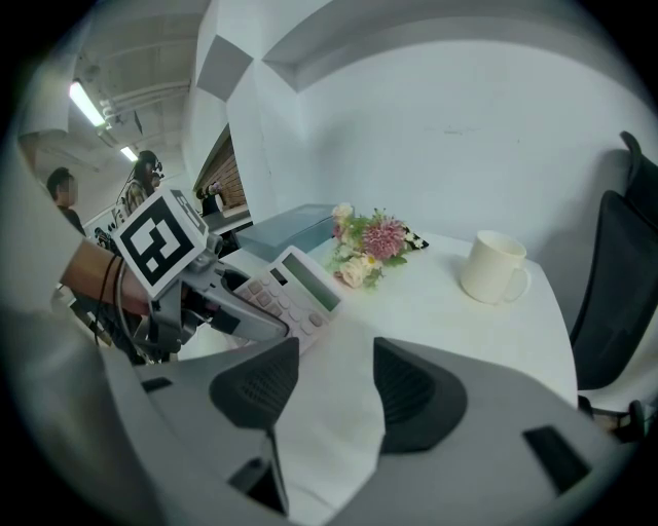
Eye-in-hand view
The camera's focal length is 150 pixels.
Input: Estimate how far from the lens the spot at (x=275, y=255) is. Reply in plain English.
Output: The depth is 330 mm.
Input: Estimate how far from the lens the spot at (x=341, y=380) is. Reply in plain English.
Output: The depth is 146 mm.
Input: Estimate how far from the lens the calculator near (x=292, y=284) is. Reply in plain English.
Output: The depth is 200 mm.
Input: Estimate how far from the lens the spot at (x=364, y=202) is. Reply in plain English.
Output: The depth is 561 mm.
